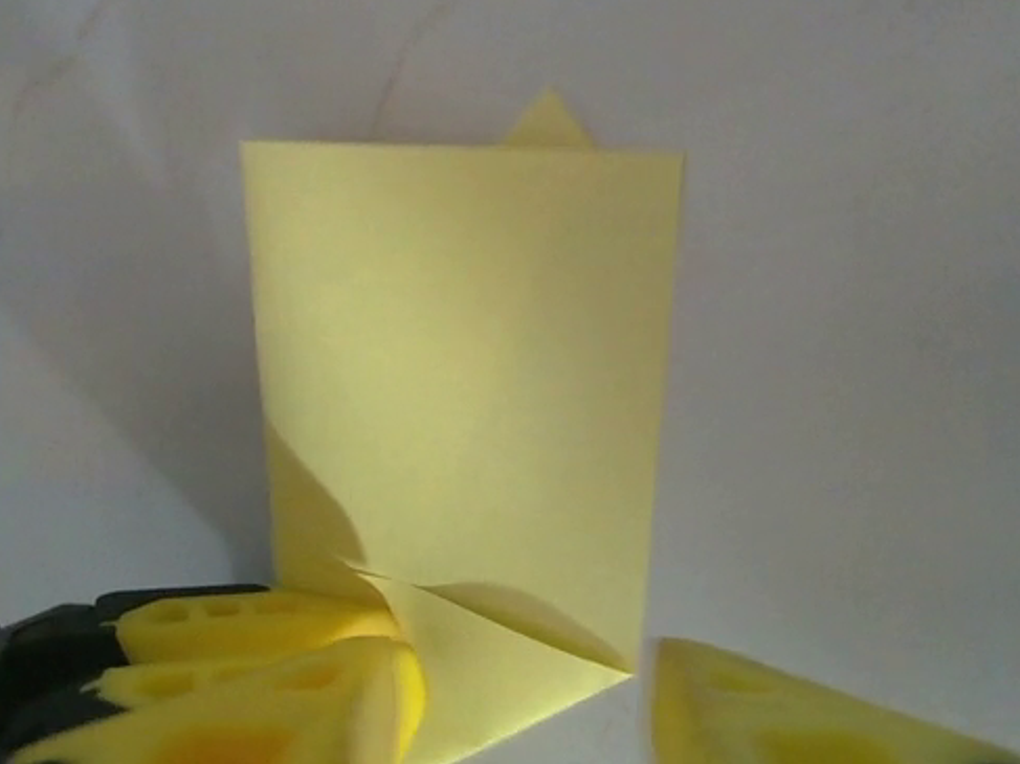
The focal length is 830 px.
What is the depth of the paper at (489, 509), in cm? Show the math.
Real size ~ 12.9 cm
Edges: (459, 148), (509, 732)
Size in pixels = sqrt((509 - 459)**2 + (732 - 148)**2) = 586 px
Distance from the camera = focal length * real size / size in pixels = 830 * 12.9 / 586 = 18.3 cm
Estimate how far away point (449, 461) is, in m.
0.182
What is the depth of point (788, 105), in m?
0.129
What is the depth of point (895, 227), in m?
0.123
